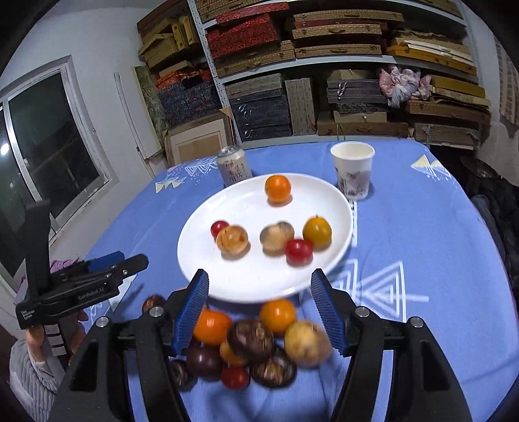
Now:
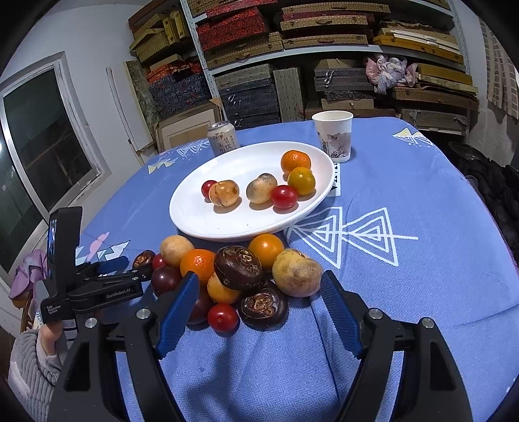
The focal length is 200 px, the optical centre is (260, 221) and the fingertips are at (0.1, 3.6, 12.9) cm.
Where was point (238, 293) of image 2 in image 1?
[250, 358]
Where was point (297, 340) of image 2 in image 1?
[303, 398]
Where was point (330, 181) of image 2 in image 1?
[348, 235]
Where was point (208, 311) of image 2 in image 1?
[221, 372]
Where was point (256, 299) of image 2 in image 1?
[266, 366]
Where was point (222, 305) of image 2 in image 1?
[233, 368]
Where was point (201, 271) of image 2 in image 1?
[214, 335]
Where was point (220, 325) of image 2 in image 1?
[232, 385]
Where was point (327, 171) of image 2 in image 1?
[345, 222]
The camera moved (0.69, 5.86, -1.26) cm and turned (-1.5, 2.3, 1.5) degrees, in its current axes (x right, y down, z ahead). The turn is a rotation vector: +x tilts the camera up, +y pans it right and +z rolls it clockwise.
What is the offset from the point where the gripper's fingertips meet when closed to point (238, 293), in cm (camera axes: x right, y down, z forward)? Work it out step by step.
Match in image 1: (250, 358)
Lens distortion: too large to triangulate
Estimated depth ≈ 16.8 cm
Right of the camera ≈ -2.0 cm
Down from the camera ≈ 6.4 cm
Offset = (right, down, depth) - fingertips = (-2.0, 6.4, 16.8) - (0.1, 3.6, 12.9) = (-2.1, 2.8, 3.9) cm
Between the fingers? no
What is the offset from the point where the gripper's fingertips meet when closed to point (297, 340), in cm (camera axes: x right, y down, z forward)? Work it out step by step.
Match in image 1: (303, 398)
Lens distortion: too large to triangulate
Estimated depth ≈ 14.2 cm
Right of the camera ≈ 3.0 cm
Down from the camera ≈ 9.8 cm
Offset = (right, down, depth) - fingertips = (3.0, 9.8, 14.2) - (0.1, 3.6, 12.9) = (2.9, 6.2, 1.3) cm
Between the fingers? no
